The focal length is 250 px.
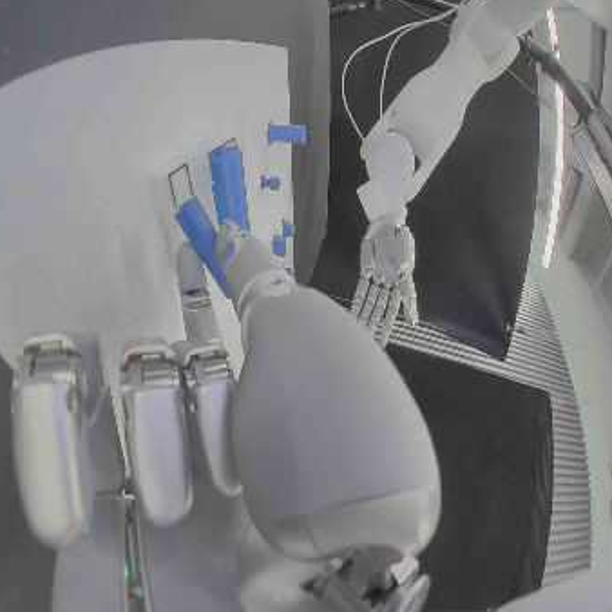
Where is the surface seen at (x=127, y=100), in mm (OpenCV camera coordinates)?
(-94, -94, 92)

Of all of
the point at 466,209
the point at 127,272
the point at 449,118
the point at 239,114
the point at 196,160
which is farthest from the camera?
the point at 466,209

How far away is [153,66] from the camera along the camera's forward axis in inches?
4.00

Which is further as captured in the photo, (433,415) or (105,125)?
(433,415)

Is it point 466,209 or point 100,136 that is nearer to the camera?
point 100,136

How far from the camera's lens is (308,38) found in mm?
370

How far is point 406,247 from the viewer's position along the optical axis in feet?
1.15

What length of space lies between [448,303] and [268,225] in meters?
1.04

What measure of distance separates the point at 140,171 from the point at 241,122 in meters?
0.13

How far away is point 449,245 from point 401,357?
17.21 inches

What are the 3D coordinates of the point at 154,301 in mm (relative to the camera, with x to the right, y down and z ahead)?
(-100, -3, 141)

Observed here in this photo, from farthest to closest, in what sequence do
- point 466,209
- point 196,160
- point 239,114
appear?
1. point 466,209
2. point 239,114
3. point 196,160

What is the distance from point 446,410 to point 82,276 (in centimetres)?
113.8

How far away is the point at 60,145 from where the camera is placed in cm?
6.3

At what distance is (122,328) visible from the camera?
0.12 meters

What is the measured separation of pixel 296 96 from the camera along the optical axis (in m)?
0.35

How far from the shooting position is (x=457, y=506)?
2.285 feet

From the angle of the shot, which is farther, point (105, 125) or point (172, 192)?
point (172, 192)

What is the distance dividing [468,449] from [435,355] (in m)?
0.37

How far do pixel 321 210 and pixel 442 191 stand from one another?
514 mm

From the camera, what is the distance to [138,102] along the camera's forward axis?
100mm

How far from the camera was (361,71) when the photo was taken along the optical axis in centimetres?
68.0

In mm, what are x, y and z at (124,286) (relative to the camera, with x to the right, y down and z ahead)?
(-104, -9, 115)
